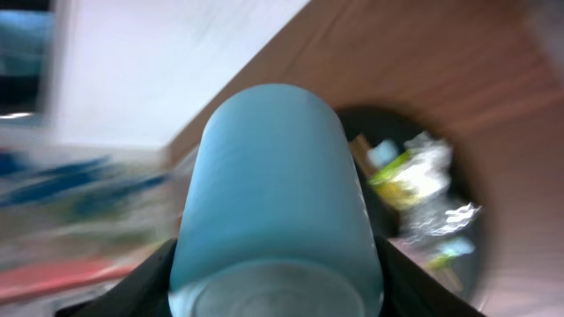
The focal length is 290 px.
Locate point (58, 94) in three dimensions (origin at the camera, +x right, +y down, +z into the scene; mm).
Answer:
(-568, -161, 728)

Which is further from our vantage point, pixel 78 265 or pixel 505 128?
pixel 78 265

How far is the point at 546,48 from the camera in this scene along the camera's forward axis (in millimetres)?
291

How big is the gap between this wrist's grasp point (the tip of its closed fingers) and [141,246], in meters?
1.013

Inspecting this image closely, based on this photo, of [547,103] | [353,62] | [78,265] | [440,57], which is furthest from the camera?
[78,265]

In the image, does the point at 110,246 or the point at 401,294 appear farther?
the point at 110,246

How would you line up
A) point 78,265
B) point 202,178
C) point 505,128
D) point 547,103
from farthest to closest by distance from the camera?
point 78,265 > point 505,128 > point 547,103 > point 202,178

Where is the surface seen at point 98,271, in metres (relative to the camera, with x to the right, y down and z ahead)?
(-0.549, 0.348, 0.859)

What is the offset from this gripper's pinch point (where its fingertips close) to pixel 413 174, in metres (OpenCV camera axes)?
(0.166, -0.013, 0.256)

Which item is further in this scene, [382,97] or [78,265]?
[78,265]

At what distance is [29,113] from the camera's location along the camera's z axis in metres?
0.776

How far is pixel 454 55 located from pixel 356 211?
0.366m

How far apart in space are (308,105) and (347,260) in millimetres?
61

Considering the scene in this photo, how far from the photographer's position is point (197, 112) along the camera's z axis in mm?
909

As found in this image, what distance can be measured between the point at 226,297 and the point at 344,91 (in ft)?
1.479

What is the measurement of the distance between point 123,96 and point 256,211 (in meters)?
0.844

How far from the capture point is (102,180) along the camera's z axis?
94.1 centimetres

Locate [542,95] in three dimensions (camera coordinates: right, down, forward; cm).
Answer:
(27.2, -6.4, 29.3)

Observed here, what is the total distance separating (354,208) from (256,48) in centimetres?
66.7

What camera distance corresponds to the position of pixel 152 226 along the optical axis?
0.995 m

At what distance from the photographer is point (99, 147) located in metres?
0.964

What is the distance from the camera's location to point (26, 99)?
0.731 metres

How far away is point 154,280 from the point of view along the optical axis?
0.073 meters

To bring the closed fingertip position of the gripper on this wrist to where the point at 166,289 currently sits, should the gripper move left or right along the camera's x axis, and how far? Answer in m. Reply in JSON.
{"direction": "left", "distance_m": 0.031}

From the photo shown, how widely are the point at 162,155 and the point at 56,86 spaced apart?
0.441m

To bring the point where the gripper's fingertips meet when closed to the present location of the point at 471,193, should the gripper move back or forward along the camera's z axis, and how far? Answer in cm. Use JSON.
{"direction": "forward", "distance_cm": 24.2}

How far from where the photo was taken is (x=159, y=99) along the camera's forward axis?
820 millimetres
